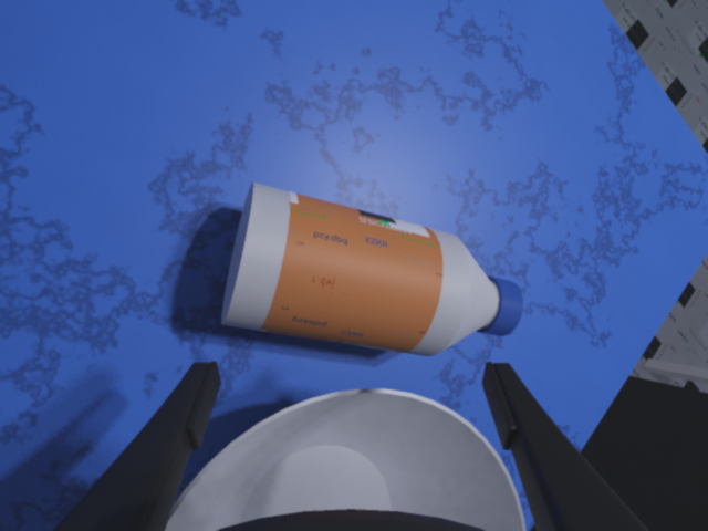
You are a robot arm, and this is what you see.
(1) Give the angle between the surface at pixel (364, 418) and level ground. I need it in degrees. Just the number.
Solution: 54
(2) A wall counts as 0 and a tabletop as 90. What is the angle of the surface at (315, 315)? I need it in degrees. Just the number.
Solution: 50
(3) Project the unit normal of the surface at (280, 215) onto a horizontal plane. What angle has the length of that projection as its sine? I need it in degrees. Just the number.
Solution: 31
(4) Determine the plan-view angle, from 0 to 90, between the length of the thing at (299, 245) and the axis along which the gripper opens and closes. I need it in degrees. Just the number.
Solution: 11
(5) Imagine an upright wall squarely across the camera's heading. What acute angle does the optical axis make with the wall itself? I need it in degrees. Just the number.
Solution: 19
